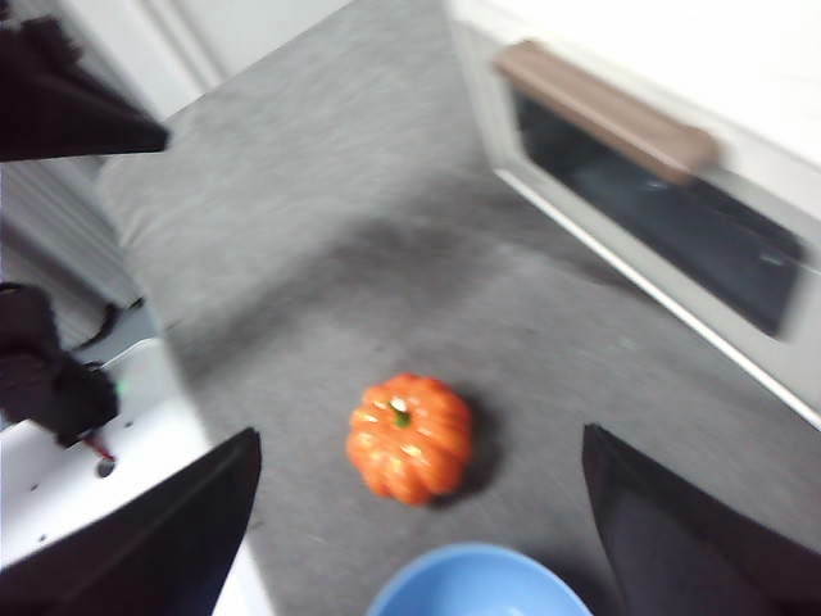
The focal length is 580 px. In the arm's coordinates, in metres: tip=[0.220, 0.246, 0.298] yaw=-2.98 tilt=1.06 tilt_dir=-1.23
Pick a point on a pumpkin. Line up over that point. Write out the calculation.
Pumpkin: at (408, 443)
Where the gripper would land: below the image
Gap right in the image ~ -0.075 m
Gap up in the image ~ 0.102 m
Image right, in the arm's axes = (cos(yaw), sin(yaw)) = (cos(-2.98), sin(-2.98)) = (-0.987, -0.161)
Image up, in the arm's axes = (-sin(yaw), cos(yaw)) = (0.161, -0.987)
Move = gap right * image right + gap up * image up = -0.075 * (-0.987, -0.161) + 0.102 * (0.161, -0.987) = (0.090, -0.089) m
Target = tip + move = (0.220, 0.246) + (0.090, -0.089) = (0.310, 0.157) m
Distance to move = sqrt(0.090**2 + (-0.089)**2) = 0.127 m
Lined up before the move (within 0.02 m)? 0.127 >= 0.02, so no
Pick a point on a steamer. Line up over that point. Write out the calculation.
Steamer: at (642, 143)
Where the gripper would land: below the image
Gap right in the image ~ 0.079 m
Gap up in the image ~ 0.161 m
Image right, in the arm's axes = (cos(yaw), sin(yaw)) = (cos(-2.98), sin(-2.98)) = (-0.987, -0.161)
Image up, in the arm's axes = (-sin(yaw), cos(yaw)) = (0.161, -0.987)
Move = gap right * image right + gap up * image up = 0.079 * (-0.987, -0.161) + 0.161 * (0.161, -0.987) = (-0.052, -0.172) m
Target = tip + move = (0.220, 0.246) + (-0.052, -0.172) = (0.168, 0.074) m
Distance to move = sqrt((-0.052)**2 + (-0.172)**2) = 0.180 m
Lined up before the move (within 0.02 m)? 0.180 >= 0.02, so no
